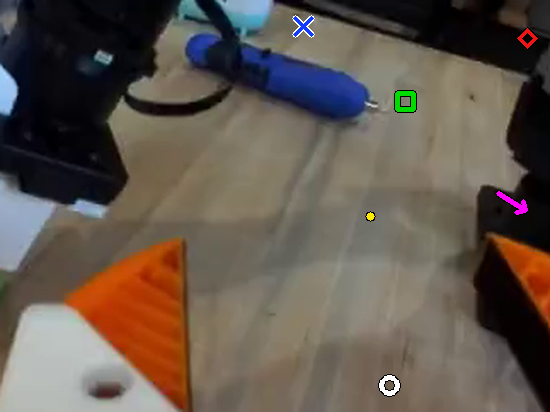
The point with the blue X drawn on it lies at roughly 35.8 inches from the camera.
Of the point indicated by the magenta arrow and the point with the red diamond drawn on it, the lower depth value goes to the point indicated by the magenta arrow.
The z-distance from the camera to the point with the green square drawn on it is 30.0 inches.
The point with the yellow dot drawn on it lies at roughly 21.0 inches from the camera.
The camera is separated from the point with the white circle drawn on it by 15.0 inches.
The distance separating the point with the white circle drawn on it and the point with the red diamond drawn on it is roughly 65.8 inches.
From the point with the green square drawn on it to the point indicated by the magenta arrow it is 12.7 inches.
